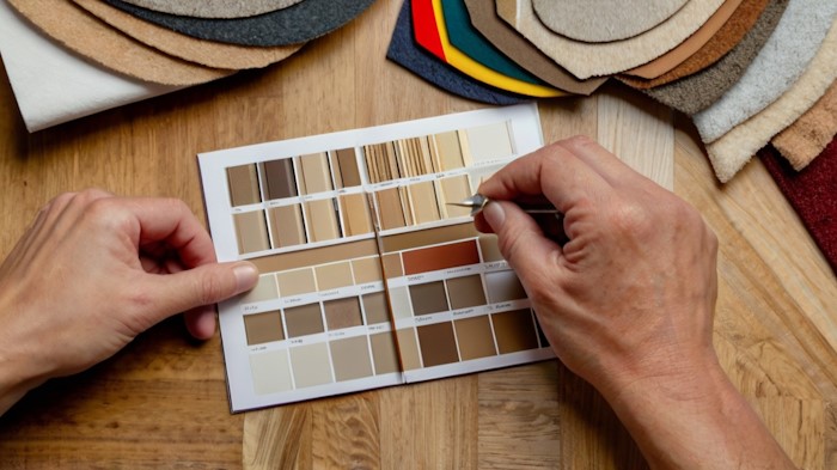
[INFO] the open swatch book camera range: 27.7 inches
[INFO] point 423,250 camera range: 27.7 inches
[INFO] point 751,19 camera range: 27.6 inches
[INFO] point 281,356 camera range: 27.4 inches
